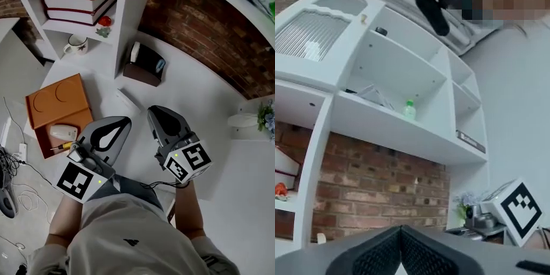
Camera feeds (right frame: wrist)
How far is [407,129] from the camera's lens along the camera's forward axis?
1.349ft

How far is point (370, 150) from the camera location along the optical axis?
0.590 meters

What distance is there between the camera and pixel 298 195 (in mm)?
166

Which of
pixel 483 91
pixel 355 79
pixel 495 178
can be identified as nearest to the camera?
pixel 355 79

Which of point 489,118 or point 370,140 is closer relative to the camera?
point 370,140

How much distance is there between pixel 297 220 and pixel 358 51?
22.76 inches

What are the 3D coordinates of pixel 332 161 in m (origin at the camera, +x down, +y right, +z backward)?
(0.089, -0.330, -0.474)

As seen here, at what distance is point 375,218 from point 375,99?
0.496 meters

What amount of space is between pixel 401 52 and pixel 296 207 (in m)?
0.596

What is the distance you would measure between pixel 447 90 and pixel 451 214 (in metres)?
0.629

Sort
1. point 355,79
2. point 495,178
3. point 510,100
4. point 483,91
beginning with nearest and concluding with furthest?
point 355,79 → point 495,178 → point 510,100 → point 483,91

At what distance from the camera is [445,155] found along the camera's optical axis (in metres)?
0.601

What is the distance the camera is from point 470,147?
0.538 meters

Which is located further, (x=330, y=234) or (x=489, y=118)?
(x=489, y=118)

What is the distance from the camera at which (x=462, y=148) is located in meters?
0.514

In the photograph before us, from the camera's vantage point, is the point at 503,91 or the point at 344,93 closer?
the point at 344,93

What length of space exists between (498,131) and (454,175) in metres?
0.544

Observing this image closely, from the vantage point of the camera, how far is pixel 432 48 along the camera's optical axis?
0.755 meters

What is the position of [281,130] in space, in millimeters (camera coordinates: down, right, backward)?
(-57, -521, -385)

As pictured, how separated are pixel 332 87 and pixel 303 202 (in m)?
0.242

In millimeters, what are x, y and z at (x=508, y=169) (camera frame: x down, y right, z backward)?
(191, 675, -792)

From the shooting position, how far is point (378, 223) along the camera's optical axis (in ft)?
1.621

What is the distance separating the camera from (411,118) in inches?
22.02
